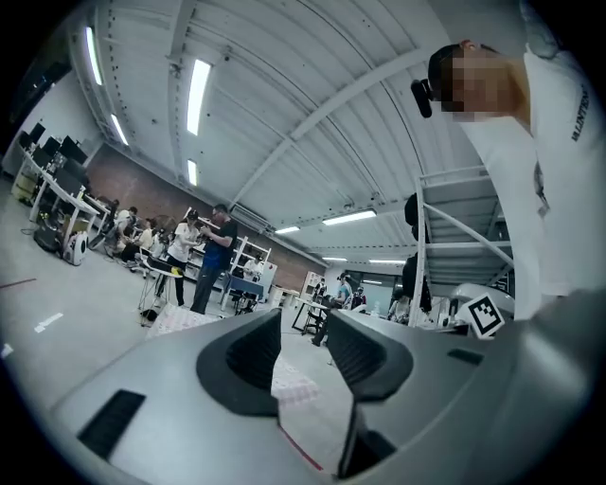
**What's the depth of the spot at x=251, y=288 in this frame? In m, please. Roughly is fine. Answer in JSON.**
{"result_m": 3.0}

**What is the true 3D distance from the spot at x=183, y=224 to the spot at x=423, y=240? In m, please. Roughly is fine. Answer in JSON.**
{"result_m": 2.7}

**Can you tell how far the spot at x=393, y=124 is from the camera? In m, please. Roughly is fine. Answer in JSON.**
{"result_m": 1.2}

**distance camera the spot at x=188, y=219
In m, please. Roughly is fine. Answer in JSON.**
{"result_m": 1.8}

